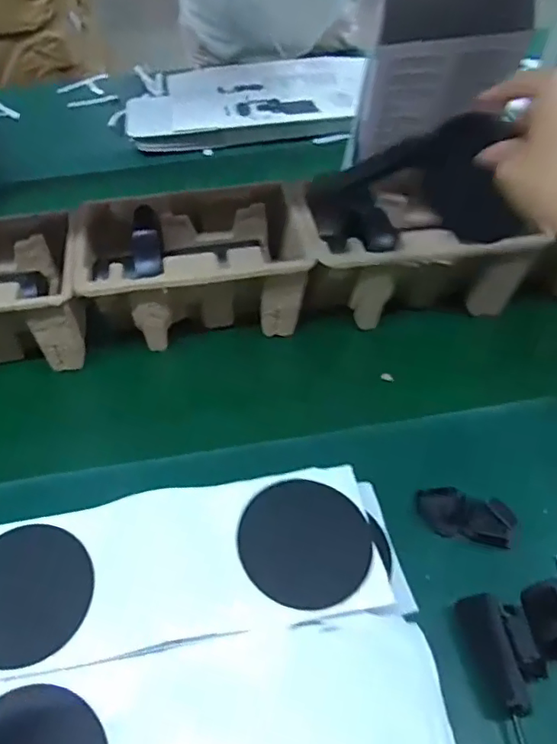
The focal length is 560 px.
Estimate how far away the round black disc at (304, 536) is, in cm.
40.3
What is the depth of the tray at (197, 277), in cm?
59.7
